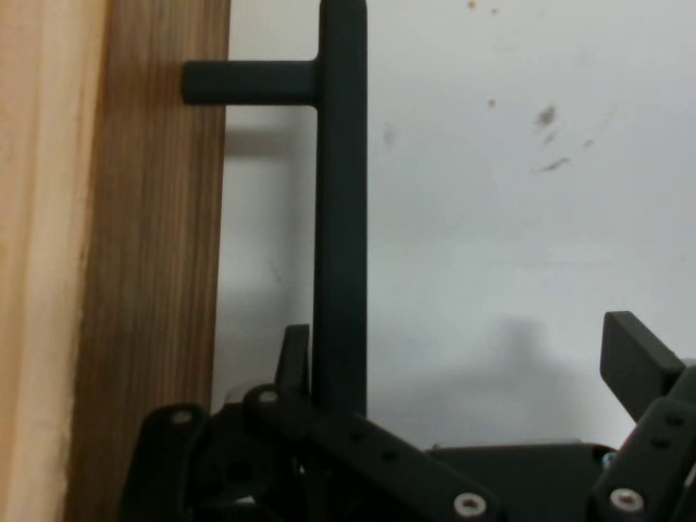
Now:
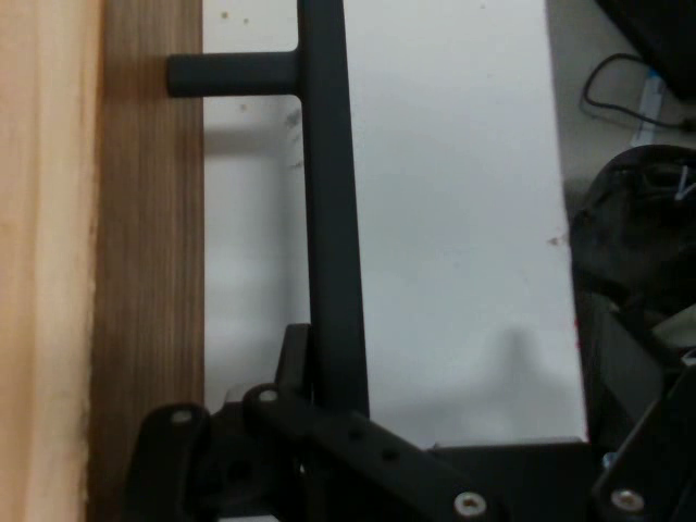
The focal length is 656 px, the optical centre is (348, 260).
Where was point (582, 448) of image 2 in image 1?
on the gripper
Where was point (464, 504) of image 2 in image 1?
on the gripper
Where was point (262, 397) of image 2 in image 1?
on the gripper
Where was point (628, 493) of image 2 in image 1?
on the gripper
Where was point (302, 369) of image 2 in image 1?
on the gripper
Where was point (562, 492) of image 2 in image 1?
on the gripper
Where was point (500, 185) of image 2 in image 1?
out of view
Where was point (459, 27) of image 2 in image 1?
out of view
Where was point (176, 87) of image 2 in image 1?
moved
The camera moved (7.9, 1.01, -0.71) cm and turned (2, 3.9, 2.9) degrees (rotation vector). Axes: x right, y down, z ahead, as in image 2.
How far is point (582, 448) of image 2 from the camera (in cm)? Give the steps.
Match in image 1: it moves with the camera, so can't triangulate
Depth ≈ 11.7 cm
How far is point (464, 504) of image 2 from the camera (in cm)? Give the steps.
Match in image 1: it moves with the camera, so can't triangulate
Depth ≈ 9.4 cm
